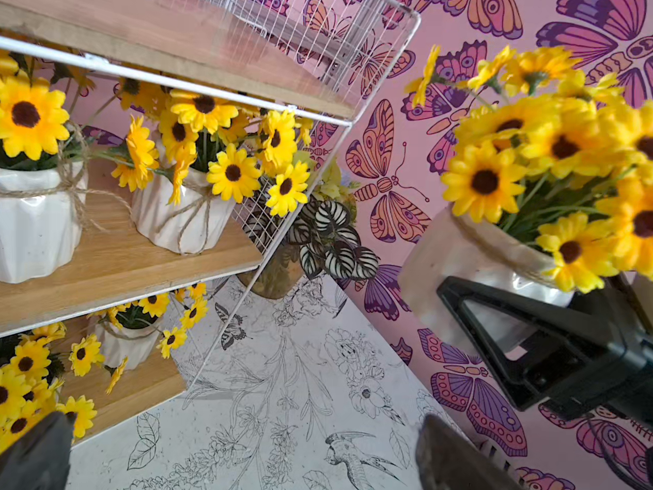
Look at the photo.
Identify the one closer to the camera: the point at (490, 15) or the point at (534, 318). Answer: the point at (534, 318)
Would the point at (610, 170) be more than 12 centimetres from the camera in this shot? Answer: yes
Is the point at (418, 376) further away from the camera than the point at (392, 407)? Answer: yes
